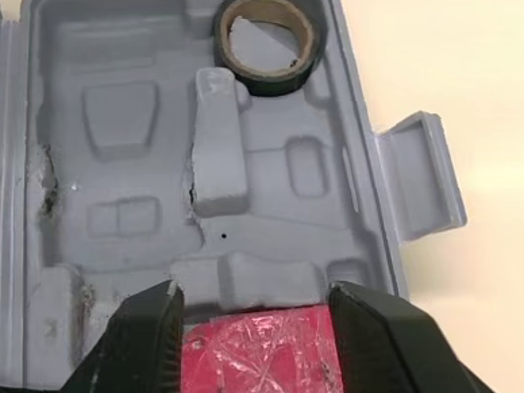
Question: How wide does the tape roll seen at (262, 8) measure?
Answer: 44 millimetres

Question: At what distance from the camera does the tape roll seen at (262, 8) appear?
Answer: 202 millimetres

